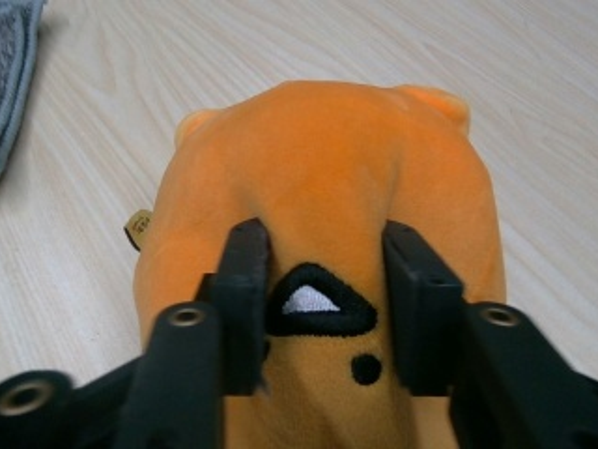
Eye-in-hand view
Please compute the straight-line distance between the orange plush at 329,159 and the spot at 417,318. -> Approximately 43 mm.
The orange plush at 329,159 is how far from the camera? -> Approximately 99 mm.
Can you estimate how far the spot at 296,184 is from the spot at 460,390? -> Approximately 54 mm.
Is it the case that the spot at 124,315 is closer to the camera than the spot at 327,130? -> Nope.
If I'm looking through this camera, how far away is the spot at 460,390? -> Approximately 71 mm.
Estimate the camera's range to the spot at 417,318. -> Approximately 75 mm.
